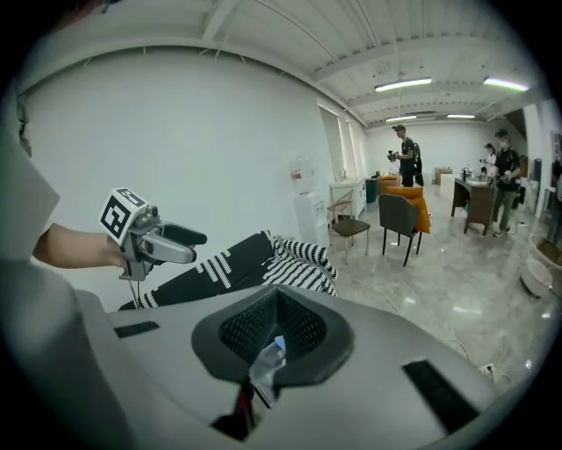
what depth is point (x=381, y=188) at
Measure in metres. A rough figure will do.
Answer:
~3.7 m
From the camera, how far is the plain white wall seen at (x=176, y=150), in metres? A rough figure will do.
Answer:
~0.8 m
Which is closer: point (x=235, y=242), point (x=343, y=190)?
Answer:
point (x=235, y=242)
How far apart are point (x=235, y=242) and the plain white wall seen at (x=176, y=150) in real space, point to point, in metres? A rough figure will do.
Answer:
~1.0 m
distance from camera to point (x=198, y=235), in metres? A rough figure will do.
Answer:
~0.3 m
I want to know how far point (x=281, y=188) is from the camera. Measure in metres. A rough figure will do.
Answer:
~1.6 m
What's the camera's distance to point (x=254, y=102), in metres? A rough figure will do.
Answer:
~1.2 m
